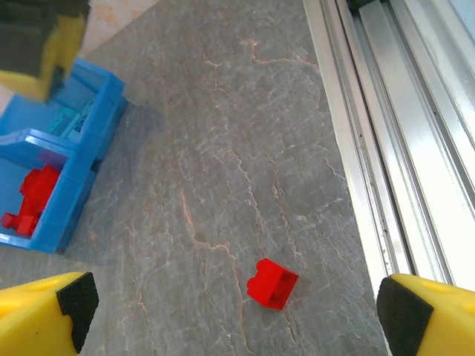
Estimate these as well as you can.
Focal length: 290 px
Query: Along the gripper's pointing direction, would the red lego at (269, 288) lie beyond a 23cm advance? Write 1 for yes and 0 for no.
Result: 0
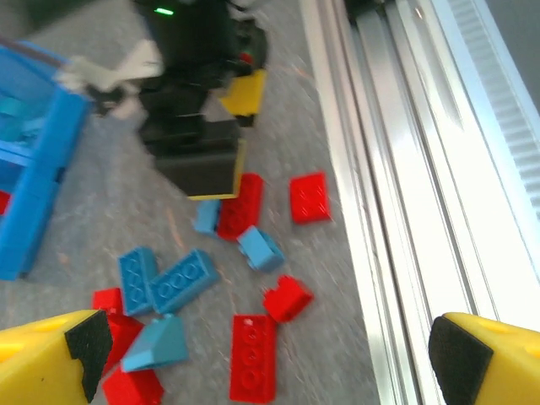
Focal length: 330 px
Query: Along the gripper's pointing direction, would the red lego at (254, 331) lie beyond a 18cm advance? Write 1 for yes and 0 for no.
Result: 0
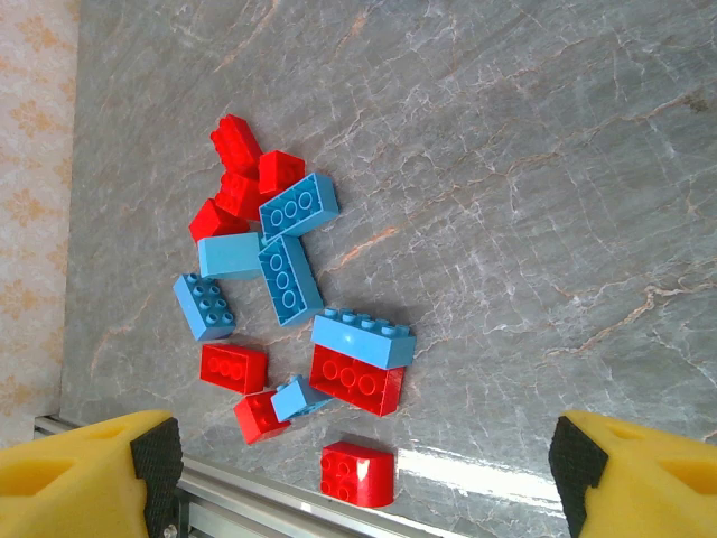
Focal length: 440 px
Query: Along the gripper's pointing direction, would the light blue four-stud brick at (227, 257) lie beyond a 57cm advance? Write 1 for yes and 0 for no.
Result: 0
